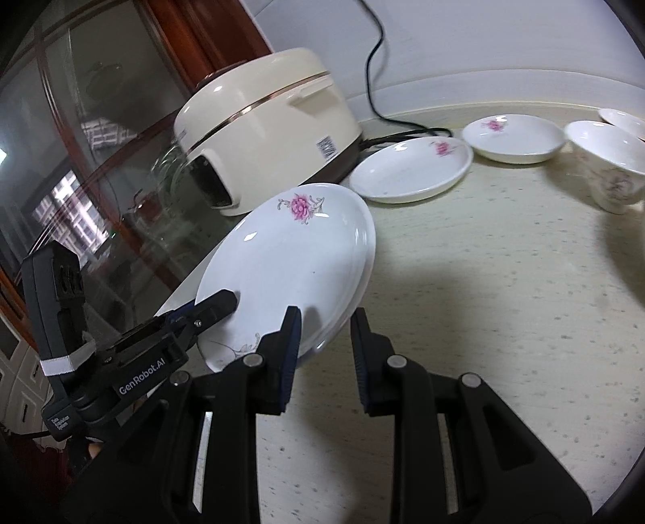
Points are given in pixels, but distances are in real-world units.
Question: How far is it from the spot at pixel (259, 252) over to the spot at pixel (376, 180)?
Answer: 18 cm

Question: How far is it from the spot at pixel (347, 396) over to the spot at pixel (384, 276)?
Answer: 9 cm

Question: How far is it from the spot at pixel (277, 292) over to the spot at pixel (210, 382)?
Answer: 10 cm

Question: Say the depth of the spot at pixel (259, 252).
Answer: 20 cm

Question: Depth reading at the spot at pixel (384, 276)?
Answer: 18 cm

Question: From where this photo was taken, how far away is the spot at pixel (347, 396)?
Answer: 12 cm

